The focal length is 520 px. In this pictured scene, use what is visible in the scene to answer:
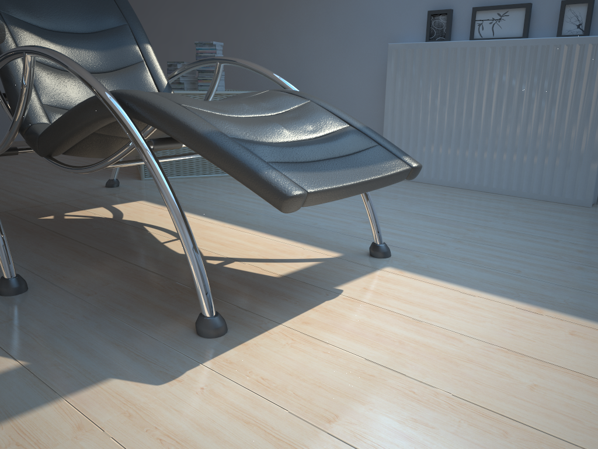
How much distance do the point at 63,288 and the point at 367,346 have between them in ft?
2.90

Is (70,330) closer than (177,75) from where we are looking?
Yes

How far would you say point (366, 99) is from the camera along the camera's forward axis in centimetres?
338

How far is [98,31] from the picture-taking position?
2.22m

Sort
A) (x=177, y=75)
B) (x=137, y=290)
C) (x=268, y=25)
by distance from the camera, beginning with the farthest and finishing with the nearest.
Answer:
(x=268, y=25) > (x=177, y=75) > (x=137, y=290)

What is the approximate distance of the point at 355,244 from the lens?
1920 millimetres

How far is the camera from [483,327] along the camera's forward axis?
50.4 inches

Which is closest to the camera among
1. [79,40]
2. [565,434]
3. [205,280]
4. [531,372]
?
[565,434]

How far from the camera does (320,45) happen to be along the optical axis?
11.6 feet

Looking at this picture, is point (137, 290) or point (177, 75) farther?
point (177, 75)

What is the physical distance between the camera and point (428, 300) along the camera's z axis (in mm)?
1435

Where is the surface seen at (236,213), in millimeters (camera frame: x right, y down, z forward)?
(-281, -51, 2338)

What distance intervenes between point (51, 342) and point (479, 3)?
268cm

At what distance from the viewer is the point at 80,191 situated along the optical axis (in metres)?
2.73

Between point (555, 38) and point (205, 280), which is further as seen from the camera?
point (555, 38)

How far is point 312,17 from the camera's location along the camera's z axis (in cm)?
353

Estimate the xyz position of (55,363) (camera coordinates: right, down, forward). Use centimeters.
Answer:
(-51, 29, 109)

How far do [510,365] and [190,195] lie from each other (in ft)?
6.29

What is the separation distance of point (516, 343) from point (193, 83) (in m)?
2.72

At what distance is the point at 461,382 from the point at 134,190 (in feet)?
7.13

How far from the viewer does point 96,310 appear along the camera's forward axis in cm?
134

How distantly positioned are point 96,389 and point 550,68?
2479mm

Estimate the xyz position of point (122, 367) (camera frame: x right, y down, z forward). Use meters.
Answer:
(-0.37, 0.30, 1.08)
